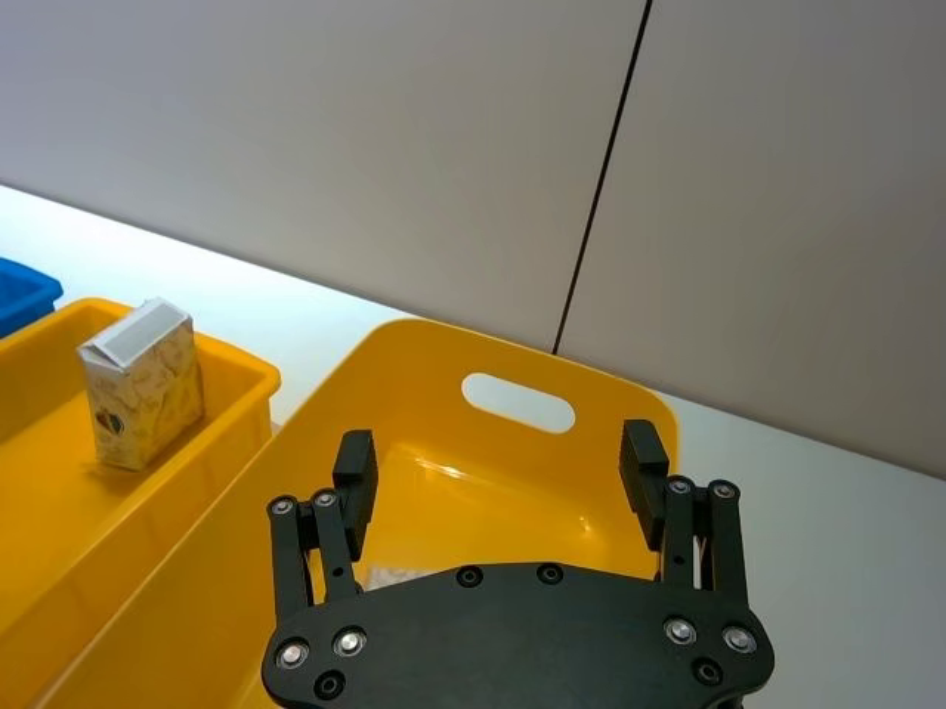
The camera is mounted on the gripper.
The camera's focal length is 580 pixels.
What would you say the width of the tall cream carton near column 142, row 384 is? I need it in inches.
Around 2.8 inches.
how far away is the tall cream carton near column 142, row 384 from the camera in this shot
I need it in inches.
Around 14.0 inches.
